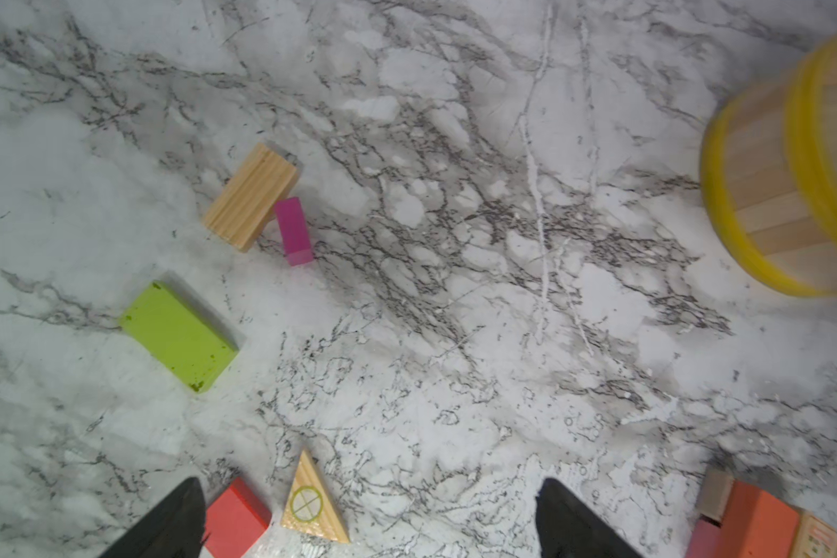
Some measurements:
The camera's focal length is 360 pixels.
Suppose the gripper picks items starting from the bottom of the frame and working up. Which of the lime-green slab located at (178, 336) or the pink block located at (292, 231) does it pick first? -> the lime-green slab
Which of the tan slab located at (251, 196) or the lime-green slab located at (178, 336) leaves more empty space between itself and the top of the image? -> the lime-green slab
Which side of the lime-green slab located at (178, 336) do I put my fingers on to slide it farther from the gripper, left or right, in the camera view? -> right
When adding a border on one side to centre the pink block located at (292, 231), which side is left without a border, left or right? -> right
